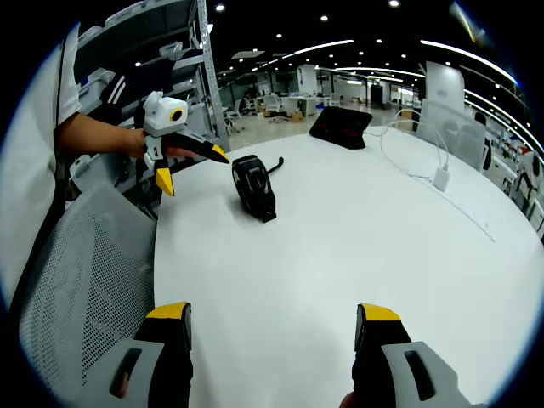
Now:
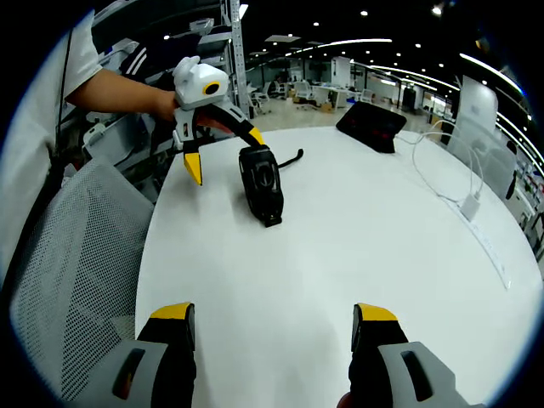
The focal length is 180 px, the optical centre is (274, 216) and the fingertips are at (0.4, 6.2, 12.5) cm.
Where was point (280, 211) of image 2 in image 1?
[274, 208]
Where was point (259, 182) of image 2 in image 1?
[254, 184]
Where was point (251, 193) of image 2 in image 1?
[246, 195]
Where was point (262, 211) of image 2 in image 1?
[258, 209]
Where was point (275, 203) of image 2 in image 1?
[269, 201]
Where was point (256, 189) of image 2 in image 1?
[251, 191]
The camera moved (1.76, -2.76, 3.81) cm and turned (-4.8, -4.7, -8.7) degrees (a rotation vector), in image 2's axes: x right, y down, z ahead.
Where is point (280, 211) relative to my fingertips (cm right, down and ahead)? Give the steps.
Same point in image 1: (274, 208)
Lens distortion: small
Without the rotation = (274, 208) rotated by (4.8, 4.7, 8.7) degrees = (291, 194)
Parallax in y = 194 - 211 = -17 px
Pixels from centre = 194 - 216 = -22 px
Depth = (focal length × move down - pixels from centre × move ahead) / parallax = (180 × (-2.76) - (-22) × 3.81) / (-17) = (-496.8 - (-83.82)) / (-17) = -412.98 / (-17) = 24.3 cm
Right of the camera = (x - centre x) × depth / focal length = (280 - 274) × 24.3 / 180 = 0.8 cm
Down from the camera = (y - centre y) × depth / focal length = (211 - 216) × 24.3 / 180 = -0.7 cm
From the fingertips = (right, down, depth) - fingertips = (0.8, -0.7, 24.3) - (0.4, 6.2, 12.5) = (0.4, -6.9, 11.8) cm
Between the fingers? no
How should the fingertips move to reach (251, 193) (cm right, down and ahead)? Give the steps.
Same point in image 1: (246, 195)
Lens distortion: small
Without the rotation = (246, 195) rotated by (4.8, 4.7, 8.7) degrees = (265, 177)
Parallax in y = 177 - 193 = -16 px
Pixels from centre = 177 - 216 = -39 px
Depth = (focal length × move down - pixels from centre × move ahead) / parallax = (180 × (-2.76) - (-39) × 3.81) / (-16) = (-496.8 - (-148.59)) / (-16) = -348.21 / (-16) = 21.8 cm
Right of the camera = (x - centre x) × depth / focal length = (251 - 274) × 21.8 / 180 = -2.8 cm
Down from the camera = (y - centre y) × depth / focal length = (193 - 216) × 21.8 / 180 = -2.8 cm
From the fingertips = (right, down, depth) - fingertips = (-2.8, -2.8, 21.8) - (0.4, 6.2, 12.5) = (-3.2, -9.0, 9.3) cm
Between the fingers? no
